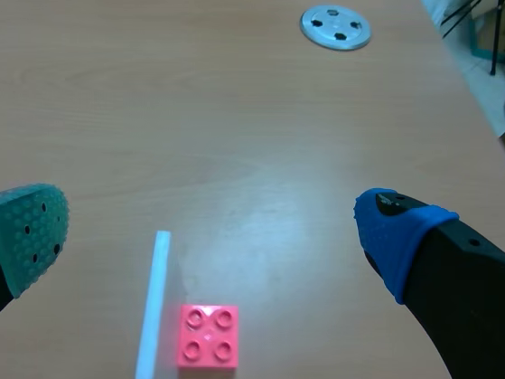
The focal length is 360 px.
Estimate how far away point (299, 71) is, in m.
0.335
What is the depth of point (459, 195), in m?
0.278
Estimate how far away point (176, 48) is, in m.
0.336
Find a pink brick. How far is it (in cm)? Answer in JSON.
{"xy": [209, 336], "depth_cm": 19.7}
